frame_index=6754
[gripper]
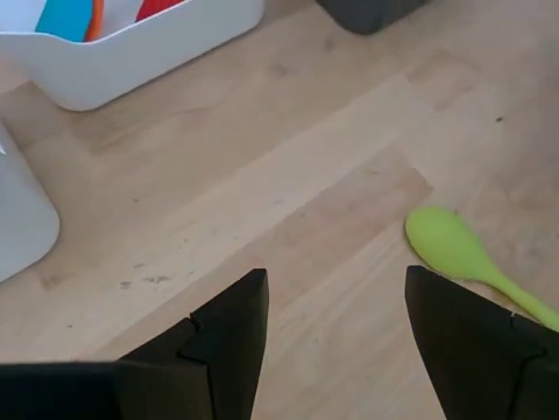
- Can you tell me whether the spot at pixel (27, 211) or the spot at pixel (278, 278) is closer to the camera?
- the spot at pixel (27, 211)
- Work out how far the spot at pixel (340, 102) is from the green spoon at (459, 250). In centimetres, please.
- 14.1 cm
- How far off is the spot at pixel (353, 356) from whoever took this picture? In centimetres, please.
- 22.7 cm
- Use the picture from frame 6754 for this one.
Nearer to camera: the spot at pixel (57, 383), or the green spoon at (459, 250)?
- the spot at pixel (57, 383)
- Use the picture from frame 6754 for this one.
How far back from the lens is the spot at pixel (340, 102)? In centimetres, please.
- 29.2 cm
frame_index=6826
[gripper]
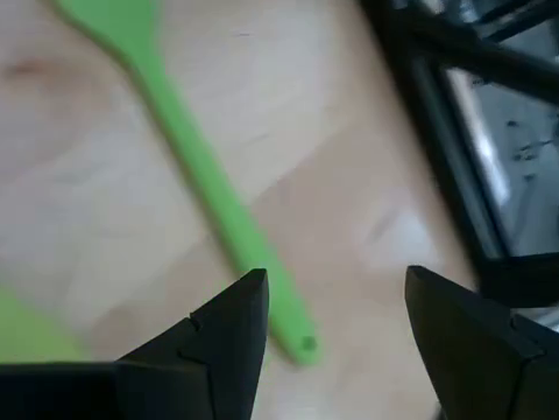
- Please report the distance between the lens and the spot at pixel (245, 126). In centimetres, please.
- 16.7 cm
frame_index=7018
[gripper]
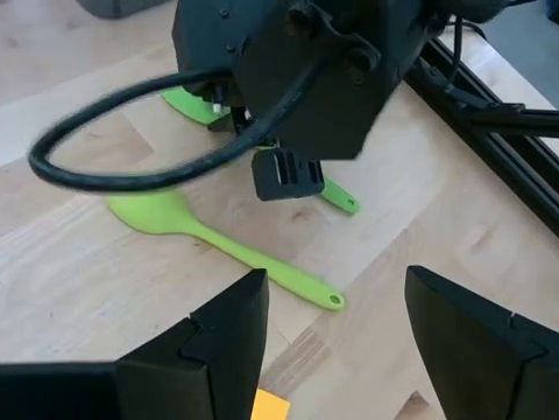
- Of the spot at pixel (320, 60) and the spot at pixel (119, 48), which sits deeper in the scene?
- the spot at pixel (119, 48)
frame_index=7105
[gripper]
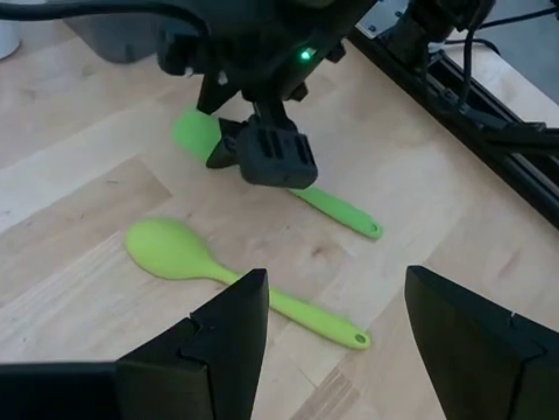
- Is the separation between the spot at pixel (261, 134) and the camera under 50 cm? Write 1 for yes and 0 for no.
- 1
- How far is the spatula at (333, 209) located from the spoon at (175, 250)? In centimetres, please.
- 13.9 cm
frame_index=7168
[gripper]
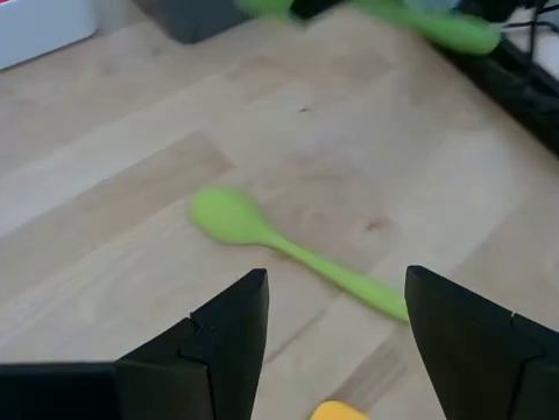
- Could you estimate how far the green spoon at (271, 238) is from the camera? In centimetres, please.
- 29.9 cm
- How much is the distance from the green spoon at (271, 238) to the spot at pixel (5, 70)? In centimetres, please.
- 27.8 cm
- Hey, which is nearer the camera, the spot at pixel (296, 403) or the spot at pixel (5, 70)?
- the spot at pixel (296, 403)
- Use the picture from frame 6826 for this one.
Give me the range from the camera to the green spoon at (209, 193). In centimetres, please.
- 14.4 cm
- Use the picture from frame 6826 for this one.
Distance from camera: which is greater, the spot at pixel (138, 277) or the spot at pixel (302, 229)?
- the spot at pixel (302, 229)
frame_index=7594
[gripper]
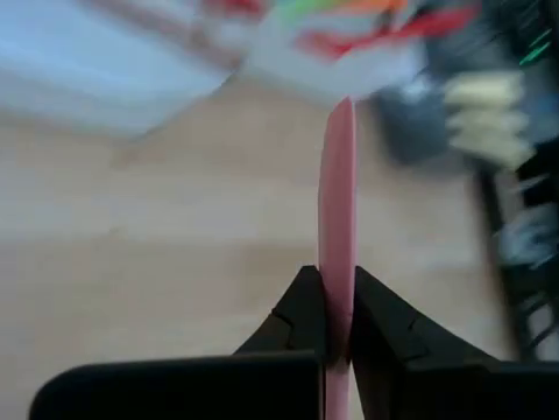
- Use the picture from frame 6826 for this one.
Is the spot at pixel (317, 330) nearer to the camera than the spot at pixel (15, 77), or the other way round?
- the spot at pixel (15, 77)
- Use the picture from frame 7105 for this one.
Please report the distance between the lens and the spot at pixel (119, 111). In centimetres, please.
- 34.0 cm
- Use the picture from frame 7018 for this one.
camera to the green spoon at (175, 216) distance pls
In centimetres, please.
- 29.2 cm
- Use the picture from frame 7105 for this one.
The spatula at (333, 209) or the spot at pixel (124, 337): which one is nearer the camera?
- the spot at pixel (124, 337)
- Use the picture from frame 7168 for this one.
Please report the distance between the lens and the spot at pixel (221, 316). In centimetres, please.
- 7.5 cm
